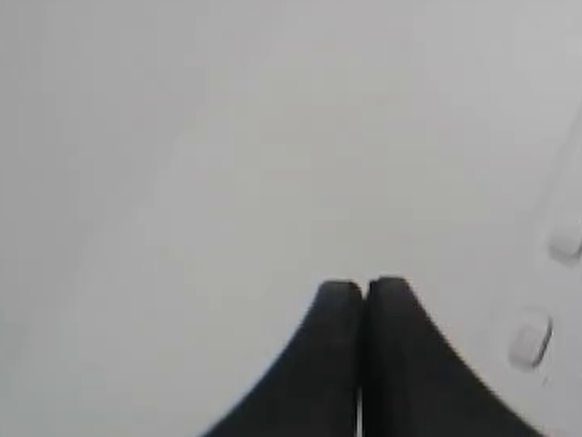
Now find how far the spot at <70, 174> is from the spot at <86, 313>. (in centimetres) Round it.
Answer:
9 centimetres
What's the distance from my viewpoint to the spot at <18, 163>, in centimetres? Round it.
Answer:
48 centimetres
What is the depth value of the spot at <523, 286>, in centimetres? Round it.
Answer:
29 centimetres
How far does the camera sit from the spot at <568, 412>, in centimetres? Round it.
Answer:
26 centimetres
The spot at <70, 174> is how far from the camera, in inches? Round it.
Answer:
18 inches
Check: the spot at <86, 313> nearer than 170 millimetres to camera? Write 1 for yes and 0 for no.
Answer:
0
